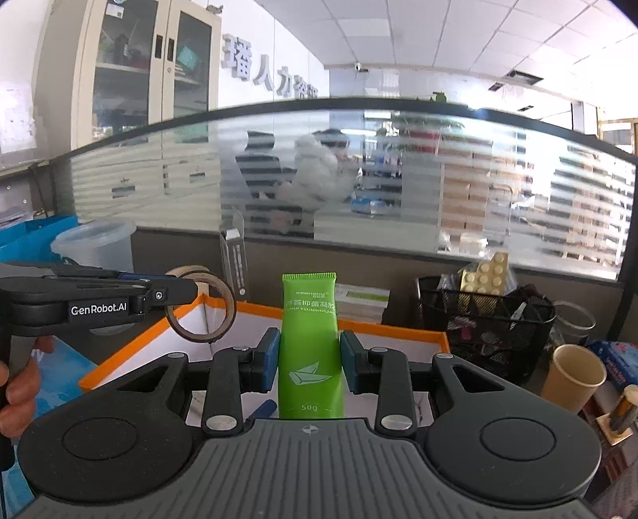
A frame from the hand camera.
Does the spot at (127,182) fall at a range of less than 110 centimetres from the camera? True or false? True
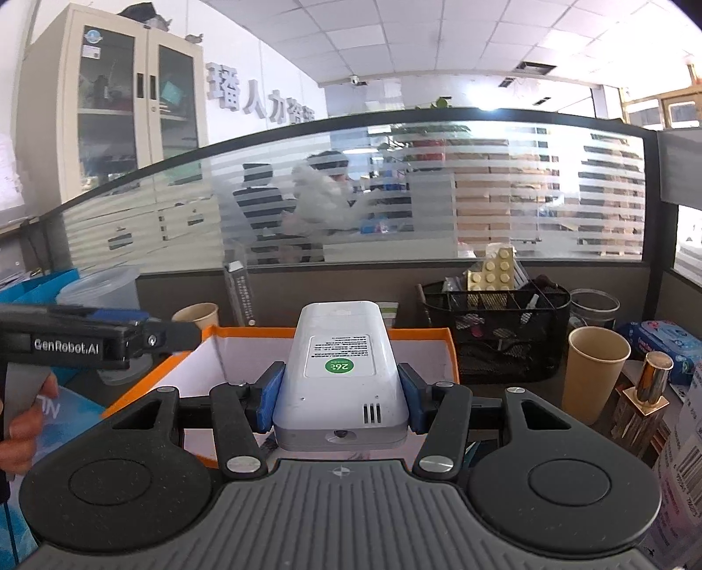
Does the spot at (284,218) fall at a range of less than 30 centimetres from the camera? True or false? False
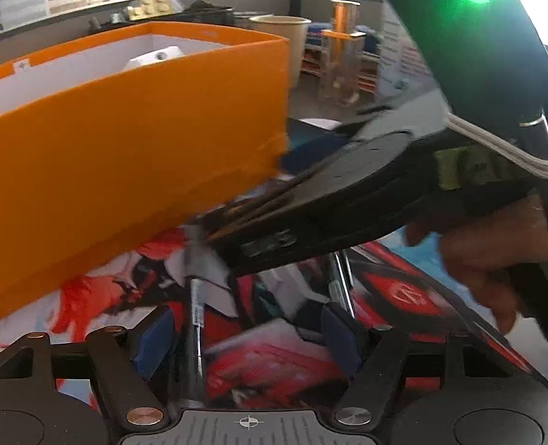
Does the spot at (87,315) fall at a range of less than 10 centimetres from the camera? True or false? False
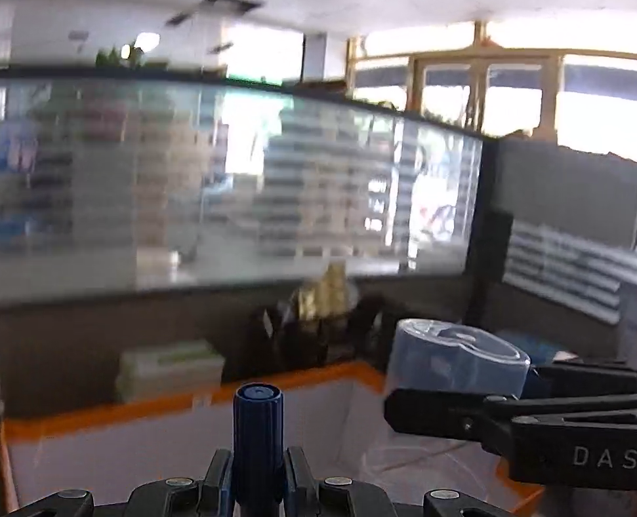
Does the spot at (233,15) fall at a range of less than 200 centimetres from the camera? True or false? False
